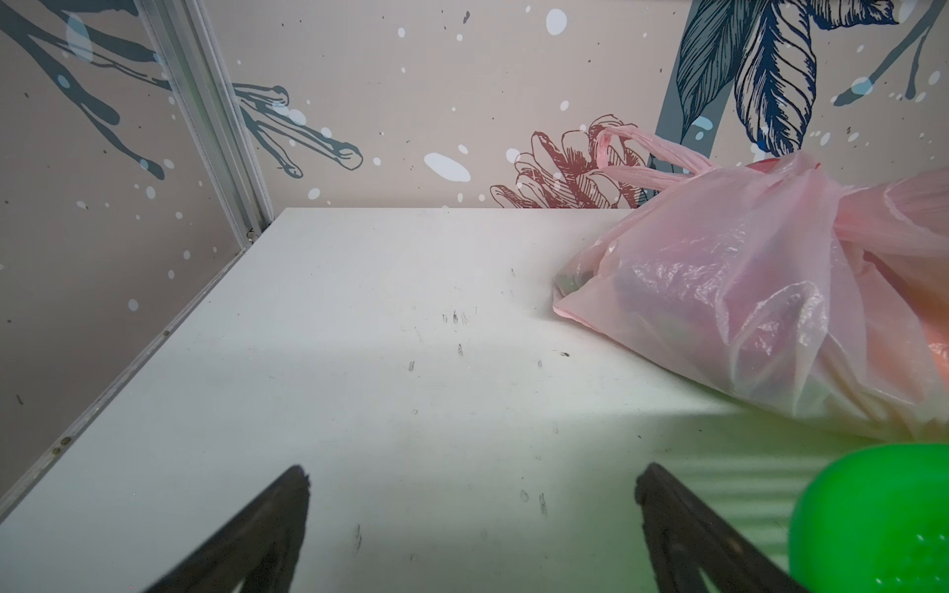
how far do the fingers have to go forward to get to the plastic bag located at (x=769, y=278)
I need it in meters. The plastic bag located at (x=769, y=278): 0.113 m.
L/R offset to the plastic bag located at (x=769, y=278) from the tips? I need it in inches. About 6.9 in to the right.
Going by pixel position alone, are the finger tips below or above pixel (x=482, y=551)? In the image, the finger tips are above pixel (x=482, y=551).
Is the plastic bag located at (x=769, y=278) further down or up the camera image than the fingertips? In the camera image, the plastic bag located at (x=769, y=278) appears further up.
